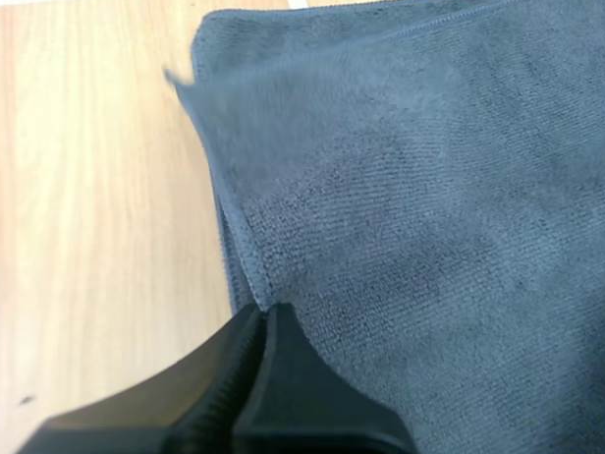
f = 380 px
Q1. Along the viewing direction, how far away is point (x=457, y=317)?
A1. 180 millimetres

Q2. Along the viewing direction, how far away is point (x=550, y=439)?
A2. 165 millimetres

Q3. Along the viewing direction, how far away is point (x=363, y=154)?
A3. 203 millimetres

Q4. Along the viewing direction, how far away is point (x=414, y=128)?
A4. 214 millimetres

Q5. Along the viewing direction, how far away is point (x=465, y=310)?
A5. 182 millimetres

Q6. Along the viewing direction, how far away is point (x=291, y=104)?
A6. 208 millimetres

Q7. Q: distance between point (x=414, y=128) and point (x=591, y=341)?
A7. 139 millimetres

